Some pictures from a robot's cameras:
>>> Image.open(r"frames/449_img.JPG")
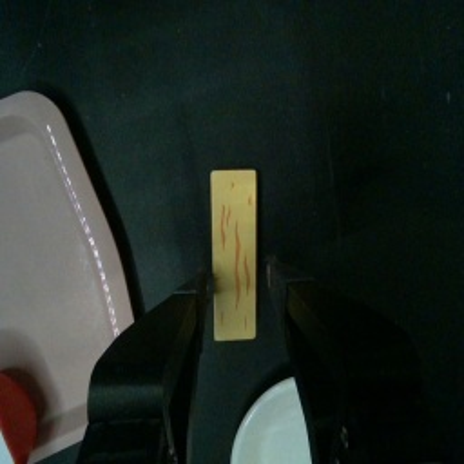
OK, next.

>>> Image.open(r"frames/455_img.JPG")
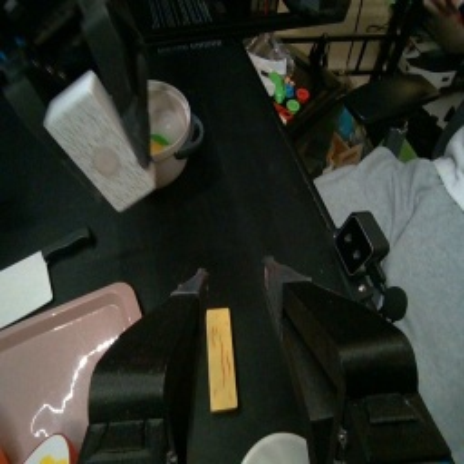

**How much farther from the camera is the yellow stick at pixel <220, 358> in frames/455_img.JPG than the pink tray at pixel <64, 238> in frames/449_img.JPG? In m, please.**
0.110 metres

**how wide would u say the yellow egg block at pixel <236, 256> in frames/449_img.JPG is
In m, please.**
0.026 metres

